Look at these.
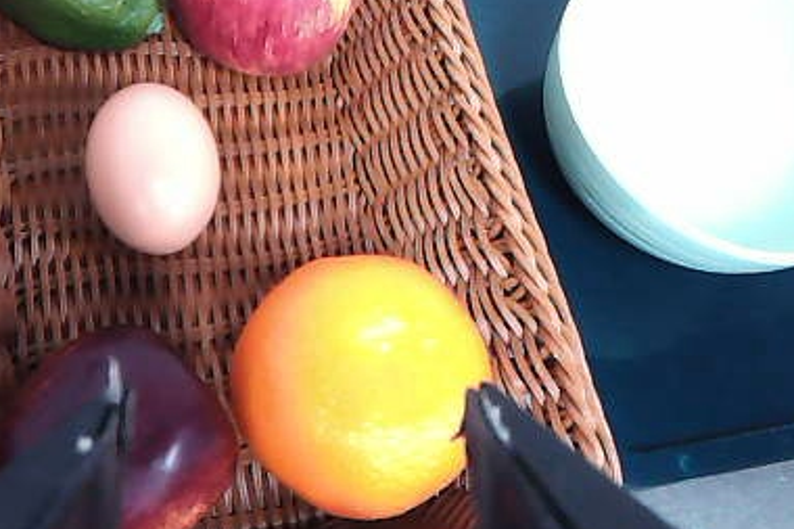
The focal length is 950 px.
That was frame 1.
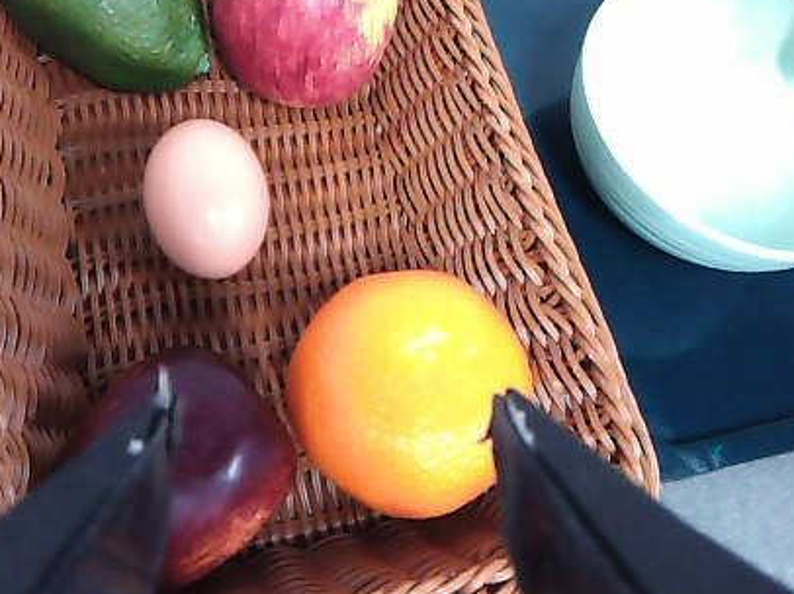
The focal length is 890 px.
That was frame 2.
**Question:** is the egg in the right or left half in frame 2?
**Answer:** Left.

